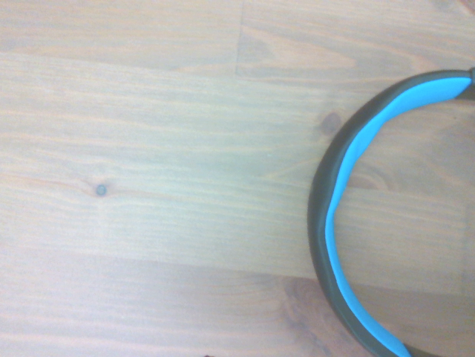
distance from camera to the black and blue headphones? About 7.4 inches.
